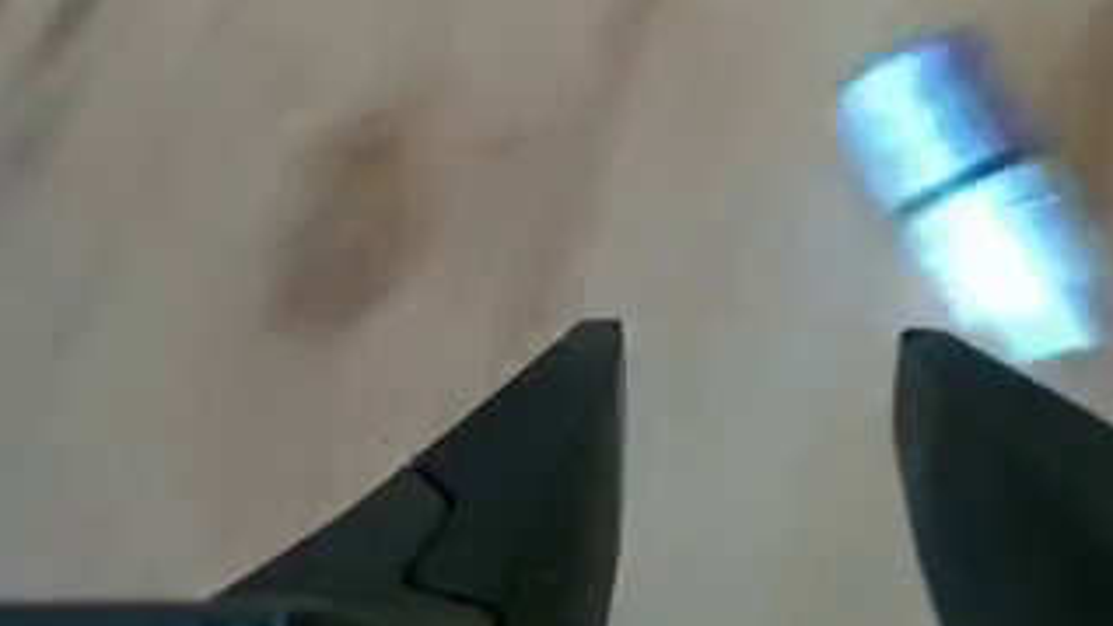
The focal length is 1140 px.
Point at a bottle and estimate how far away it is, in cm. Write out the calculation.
Position in the image: (971, 215)
Edge pixels: (880, 54), (1078, 351)
Apparent size = sqrt((1078 - 880)^2 + (351 - 54)^2) = 357 px
Real size: about 5.2 cm
Depth = focal length * real size / apparent size = 1140 * 5.2 / 357 = 16.6 cm
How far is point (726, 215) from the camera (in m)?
0.175
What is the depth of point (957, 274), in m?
0.163
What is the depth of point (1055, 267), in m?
0.160
